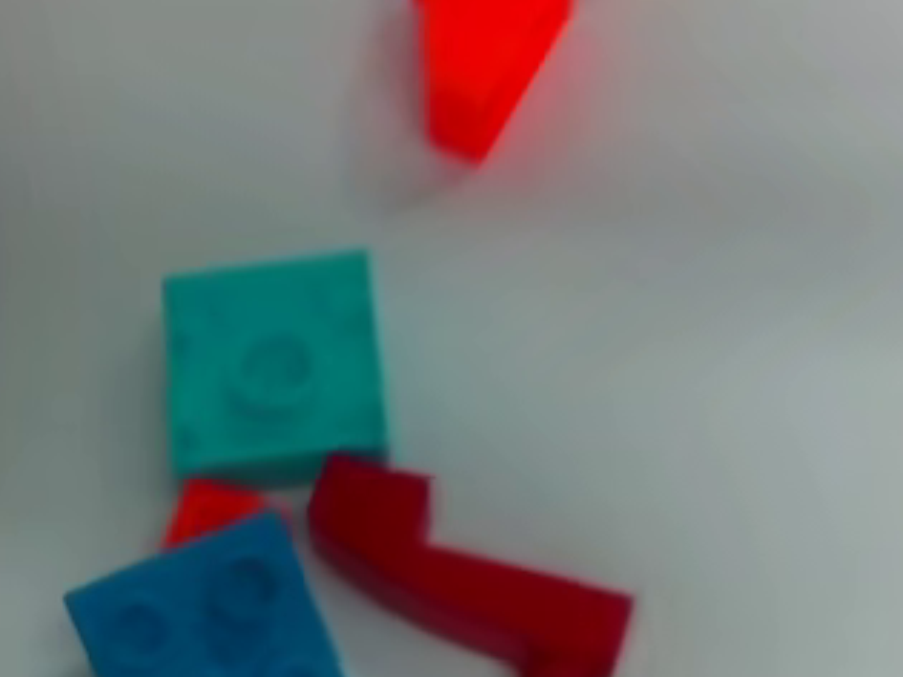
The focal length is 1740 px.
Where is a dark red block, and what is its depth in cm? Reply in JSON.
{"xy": [554, 626], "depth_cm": 23.0}
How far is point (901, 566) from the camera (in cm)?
24.3
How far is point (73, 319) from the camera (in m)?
0.268
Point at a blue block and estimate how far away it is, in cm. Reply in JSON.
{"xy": [210, 655], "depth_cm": 22.9}
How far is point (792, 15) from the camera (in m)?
0.277
